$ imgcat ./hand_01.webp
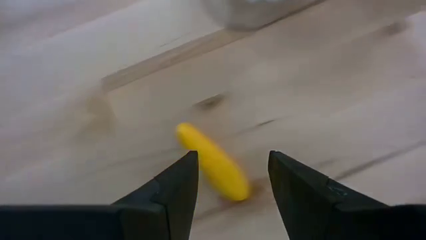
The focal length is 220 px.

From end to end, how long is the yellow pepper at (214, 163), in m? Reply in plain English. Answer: Somewhere around 0.067m.
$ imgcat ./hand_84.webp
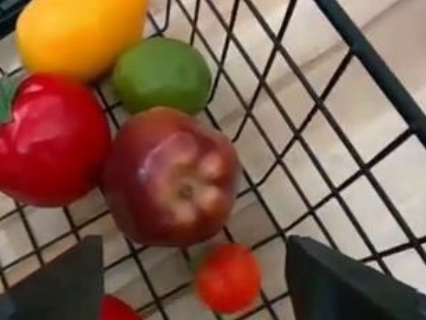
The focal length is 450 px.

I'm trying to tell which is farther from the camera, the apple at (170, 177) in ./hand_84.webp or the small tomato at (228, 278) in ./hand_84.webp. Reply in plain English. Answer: That's the small tomato.
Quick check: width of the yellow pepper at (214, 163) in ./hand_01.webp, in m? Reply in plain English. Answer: About 0.020m.
